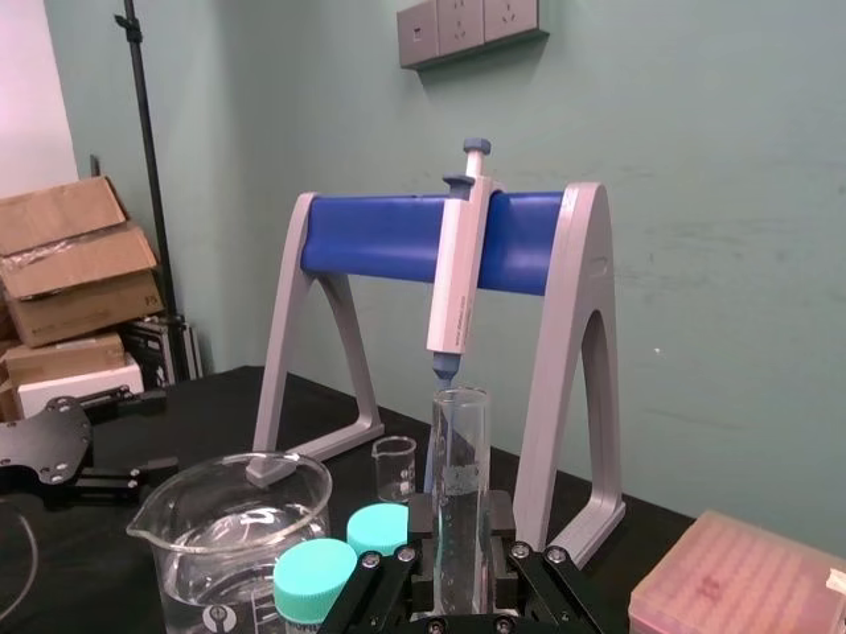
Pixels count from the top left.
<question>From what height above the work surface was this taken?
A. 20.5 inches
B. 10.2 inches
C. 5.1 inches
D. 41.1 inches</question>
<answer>B.</answer>
